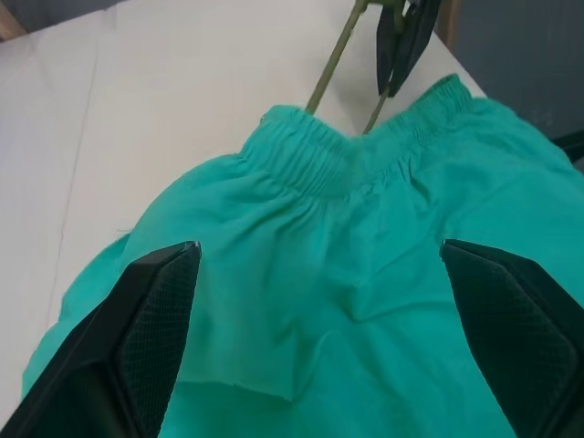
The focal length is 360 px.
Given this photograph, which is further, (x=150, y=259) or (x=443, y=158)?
(x=443, y=158)

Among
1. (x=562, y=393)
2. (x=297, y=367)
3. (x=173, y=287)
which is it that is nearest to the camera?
(x=562, y=393)

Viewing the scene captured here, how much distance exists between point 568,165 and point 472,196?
0.069 metres

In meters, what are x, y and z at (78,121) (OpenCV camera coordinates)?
(-0.241, -0.112, 0.402)

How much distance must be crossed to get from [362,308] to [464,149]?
12.8 cm

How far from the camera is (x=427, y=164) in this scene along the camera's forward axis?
232 mm

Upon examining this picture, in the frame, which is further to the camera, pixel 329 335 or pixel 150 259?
pixel 329 335

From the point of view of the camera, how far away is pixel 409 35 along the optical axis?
220 millimetres

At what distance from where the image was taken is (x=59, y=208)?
33.1 cm

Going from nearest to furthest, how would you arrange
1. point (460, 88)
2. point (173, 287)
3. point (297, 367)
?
1. point (173, 287)
2. point (297, 367)
3. point (460, 88)

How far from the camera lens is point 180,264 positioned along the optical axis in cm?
8.8

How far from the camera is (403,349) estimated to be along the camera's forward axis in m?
0.186

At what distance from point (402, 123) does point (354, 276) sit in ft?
0.376

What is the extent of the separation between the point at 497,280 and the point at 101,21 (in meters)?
0.638

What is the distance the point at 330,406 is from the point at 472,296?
115mm

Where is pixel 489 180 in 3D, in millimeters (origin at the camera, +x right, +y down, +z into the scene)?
(121, -25, 218)

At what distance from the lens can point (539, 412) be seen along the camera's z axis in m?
0.065

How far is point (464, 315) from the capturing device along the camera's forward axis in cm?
9.3

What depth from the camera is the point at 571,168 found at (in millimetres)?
223

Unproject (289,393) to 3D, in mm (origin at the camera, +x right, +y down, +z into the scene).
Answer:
(-1, 85, 176)

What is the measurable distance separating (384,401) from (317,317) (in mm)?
53

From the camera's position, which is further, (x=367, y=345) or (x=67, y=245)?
(x=67, y=245)

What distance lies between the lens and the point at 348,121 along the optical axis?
0.308m
